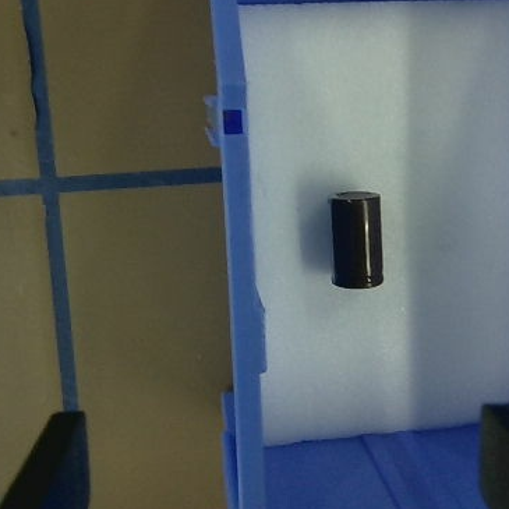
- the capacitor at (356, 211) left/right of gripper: right
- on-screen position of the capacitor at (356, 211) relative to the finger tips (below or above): above
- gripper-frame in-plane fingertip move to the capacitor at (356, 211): right 6.1 centimeters and up 2.2 centimeters
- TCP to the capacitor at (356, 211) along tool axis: 21.9 centimeters
